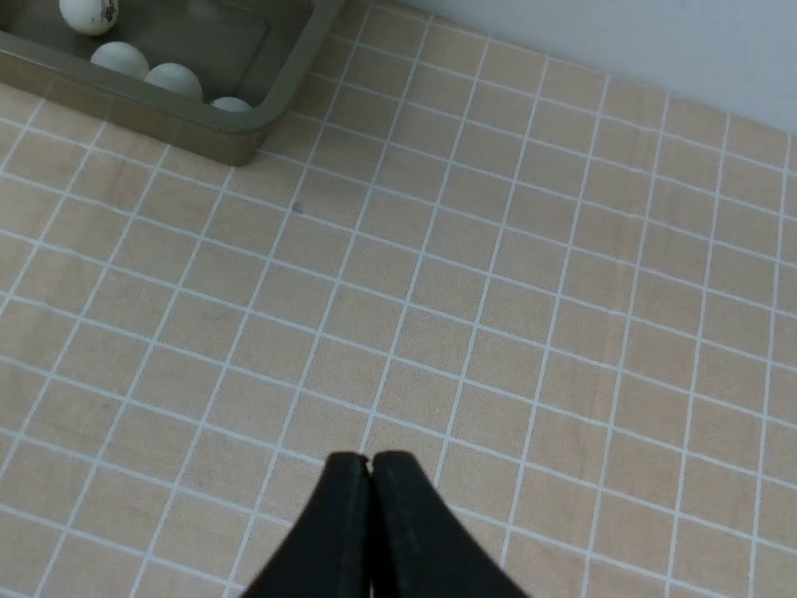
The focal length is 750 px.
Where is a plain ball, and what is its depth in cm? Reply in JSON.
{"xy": [172, 75], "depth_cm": 51.1}
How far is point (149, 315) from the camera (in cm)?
47.8
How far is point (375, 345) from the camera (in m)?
0.482
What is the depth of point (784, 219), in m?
0.547
